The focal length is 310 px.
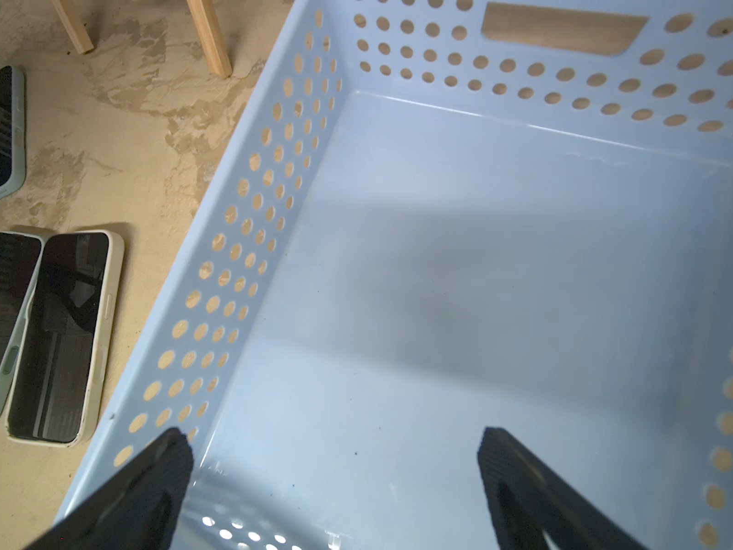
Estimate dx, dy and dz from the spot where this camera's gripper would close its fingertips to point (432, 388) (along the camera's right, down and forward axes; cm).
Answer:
(4.7, 1.2, 9.2)

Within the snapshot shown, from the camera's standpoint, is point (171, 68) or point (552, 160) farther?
point (171, 68)

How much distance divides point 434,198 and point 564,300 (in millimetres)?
94

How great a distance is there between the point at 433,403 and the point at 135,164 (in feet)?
1.017

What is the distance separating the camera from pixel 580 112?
0.644ft

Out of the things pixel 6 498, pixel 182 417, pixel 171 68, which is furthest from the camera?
pixel 171 68

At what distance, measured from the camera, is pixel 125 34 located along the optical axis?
0.303 meters

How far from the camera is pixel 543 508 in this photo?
7.5cm

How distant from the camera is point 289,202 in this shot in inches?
8.04

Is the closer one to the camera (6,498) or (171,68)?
(6,498)

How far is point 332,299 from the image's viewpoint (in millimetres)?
206

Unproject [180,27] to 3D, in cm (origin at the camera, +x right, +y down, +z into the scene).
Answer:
(-19.1, -23.5, 29.4)

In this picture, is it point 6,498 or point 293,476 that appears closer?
point 293,476

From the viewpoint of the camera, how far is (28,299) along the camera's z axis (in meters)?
0.230

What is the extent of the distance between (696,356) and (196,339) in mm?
261

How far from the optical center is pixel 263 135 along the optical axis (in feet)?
0.530

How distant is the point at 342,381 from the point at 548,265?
13.9 centimetres

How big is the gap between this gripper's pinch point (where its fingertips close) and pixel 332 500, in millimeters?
113

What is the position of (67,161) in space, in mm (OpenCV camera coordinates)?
(-298, -105, 275)

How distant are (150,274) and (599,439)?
12.37 inches

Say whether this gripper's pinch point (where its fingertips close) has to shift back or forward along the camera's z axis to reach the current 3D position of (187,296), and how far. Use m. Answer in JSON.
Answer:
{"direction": "forward", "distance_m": 0.049}

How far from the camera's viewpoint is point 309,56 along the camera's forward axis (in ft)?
0.585

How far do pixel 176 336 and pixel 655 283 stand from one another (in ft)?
0.841

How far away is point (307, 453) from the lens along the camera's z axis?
0.615 feet

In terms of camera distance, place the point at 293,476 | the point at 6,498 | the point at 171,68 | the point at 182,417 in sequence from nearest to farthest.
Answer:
1. the point at 182,417
2. the point at 293,476
3. the point at 6,498
4. the point at 171,68

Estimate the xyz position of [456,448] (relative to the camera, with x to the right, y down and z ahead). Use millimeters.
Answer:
(49, 90, 179)

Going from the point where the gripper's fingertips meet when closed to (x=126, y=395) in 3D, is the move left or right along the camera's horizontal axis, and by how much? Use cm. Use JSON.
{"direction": "left", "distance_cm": 9.7}
